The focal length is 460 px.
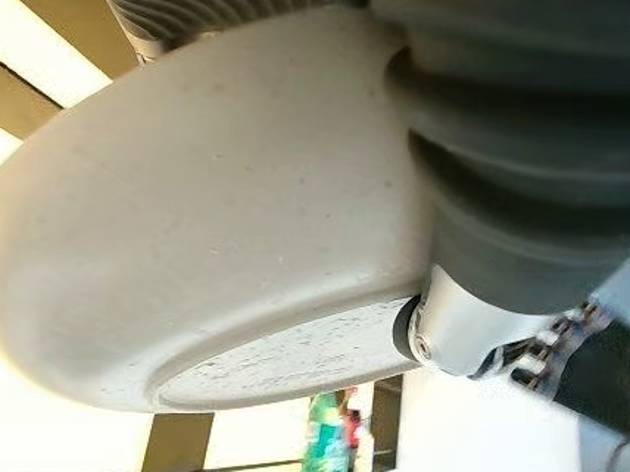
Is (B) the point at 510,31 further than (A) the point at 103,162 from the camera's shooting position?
No

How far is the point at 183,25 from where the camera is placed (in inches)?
3.82

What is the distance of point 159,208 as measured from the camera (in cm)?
8.8

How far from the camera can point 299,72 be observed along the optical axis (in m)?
0.08

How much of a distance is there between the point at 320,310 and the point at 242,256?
0.090ft

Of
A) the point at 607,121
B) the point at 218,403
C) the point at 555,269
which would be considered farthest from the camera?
the point at 218,403

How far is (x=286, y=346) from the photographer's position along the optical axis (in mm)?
150

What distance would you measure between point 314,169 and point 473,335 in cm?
6.1

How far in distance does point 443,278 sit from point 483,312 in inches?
0.45

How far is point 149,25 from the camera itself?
9.7 centimetres

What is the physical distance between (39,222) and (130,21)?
4.6cm

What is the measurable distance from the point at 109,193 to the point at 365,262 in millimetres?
52

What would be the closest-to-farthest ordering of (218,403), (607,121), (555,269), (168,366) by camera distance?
(607,121) < (555,269) < (168,366) < (218,403)

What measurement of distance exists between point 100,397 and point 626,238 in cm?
12.9

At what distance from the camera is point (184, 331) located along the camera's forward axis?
0.11m

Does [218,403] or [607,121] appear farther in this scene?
[218,403]

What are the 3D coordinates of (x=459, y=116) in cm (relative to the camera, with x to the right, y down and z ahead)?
(2.0, -1.6, 6.4)

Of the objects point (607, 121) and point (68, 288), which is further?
point (68, 288)

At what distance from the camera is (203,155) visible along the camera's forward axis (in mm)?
84

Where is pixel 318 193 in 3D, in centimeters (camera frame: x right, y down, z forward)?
(0.1, -0.8, 8.5)

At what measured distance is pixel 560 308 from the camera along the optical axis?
9.4cm

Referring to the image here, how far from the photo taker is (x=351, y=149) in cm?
8.2

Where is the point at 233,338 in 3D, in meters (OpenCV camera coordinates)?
(-0.021, 0.026, 0.114)
